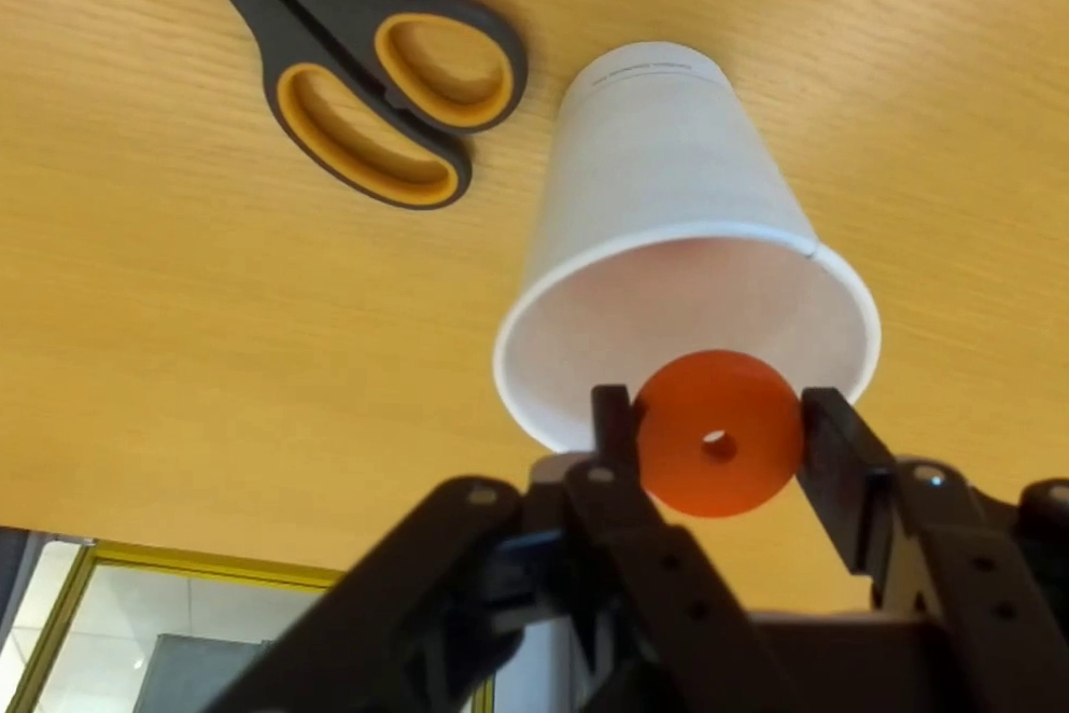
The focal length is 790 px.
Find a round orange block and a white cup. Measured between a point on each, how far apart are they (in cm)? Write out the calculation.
Round orange block: at (718, 465), depth ≈ 17.1 cm
White cup: at (652, 154), depth ≈ 18.1 cm
Difference in the image plane ≈ 7.1 cm
Depth difference = 18.1 − 17.1 = 1.0 cm
Total distance = √(difference in the image plane² + depth difference²) = √(7.1² + 1.0²) = 7.2 cm
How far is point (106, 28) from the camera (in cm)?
23.1
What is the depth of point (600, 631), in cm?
10.6
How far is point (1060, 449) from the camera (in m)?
0.391
